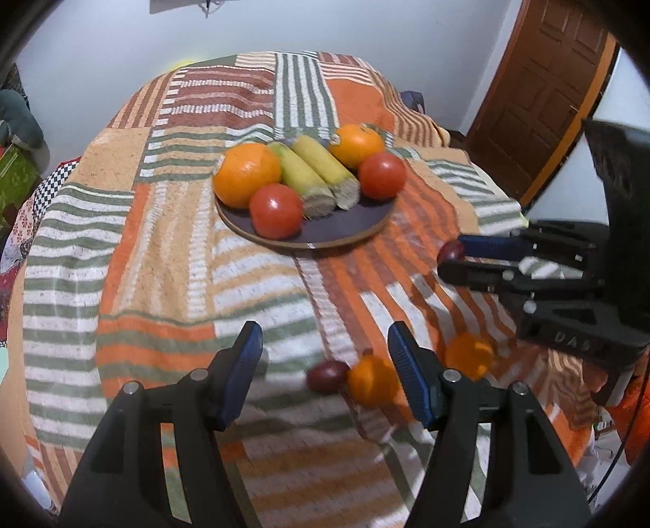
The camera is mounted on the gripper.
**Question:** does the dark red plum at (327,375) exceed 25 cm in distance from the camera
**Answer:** no

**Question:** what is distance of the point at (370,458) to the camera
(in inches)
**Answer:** 4.3 in

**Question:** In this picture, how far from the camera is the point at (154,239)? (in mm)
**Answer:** 204 mm

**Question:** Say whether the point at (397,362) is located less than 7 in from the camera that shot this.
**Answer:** yes

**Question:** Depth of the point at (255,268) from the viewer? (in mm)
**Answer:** 193 mm

